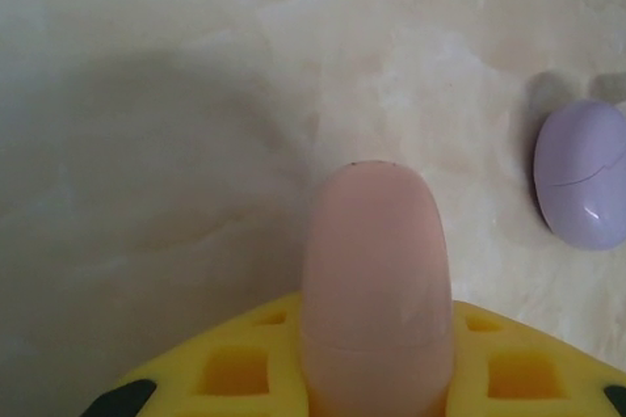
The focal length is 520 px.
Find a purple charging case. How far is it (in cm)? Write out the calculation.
Position in the image: (588, 173)
Opposite edges: (587, 100), (587, 248)
Apparent size = 248 − 100 = 148 px
Physical size ≈ 4.7 cm
Distance = focal length × physical size ÷ apparent size = 520 × 4.7 ÷ 148 = 16.5 cm
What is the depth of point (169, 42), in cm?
9.1
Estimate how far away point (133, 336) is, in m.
0.083
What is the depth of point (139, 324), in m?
0.084
